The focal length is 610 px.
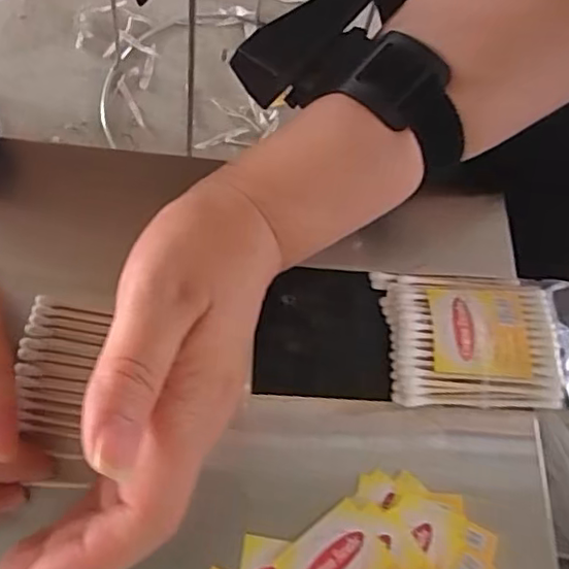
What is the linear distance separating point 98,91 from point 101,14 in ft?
0.435

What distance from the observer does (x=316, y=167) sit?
23.8cm

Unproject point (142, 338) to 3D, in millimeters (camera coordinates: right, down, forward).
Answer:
(-45, 16, 189)

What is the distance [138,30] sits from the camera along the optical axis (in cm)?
88.6

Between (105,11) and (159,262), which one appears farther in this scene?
(105,11)

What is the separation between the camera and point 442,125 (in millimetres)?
249

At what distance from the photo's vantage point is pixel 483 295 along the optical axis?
296 millimetres

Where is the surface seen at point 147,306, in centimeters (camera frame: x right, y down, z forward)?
(-4.4, 0.6, 19.3)

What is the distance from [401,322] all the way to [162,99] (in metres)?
0.675

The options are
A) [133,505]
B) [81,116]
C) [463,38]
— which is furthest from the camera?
[81,116]

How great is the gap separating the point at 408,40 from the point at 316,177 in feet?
0.230

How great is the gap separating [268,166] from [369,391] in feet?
0.374

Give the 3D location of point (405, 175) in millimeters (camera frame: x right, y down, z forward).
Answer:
(48, -46, 254)

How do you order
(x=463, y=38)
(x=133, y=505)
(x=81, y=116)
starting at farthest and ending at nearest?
(x=81, y=116) → (x=463, y=38) → (x=133, y=505)

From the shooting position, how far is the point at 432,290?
0.294 meters

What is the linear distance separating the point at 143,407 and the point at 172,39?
0.818m

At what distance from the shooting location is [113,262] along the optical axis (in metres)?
0.316

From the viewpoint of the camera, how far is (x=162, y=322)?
193mm

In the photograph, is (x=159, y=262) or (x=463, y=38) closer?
(x=159, y=262)

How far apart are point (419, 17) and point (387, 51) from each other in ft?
0.072

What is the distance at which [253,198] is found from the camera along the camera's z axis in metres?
0.232

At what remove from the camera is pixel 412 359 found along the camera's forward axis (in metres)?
0.280
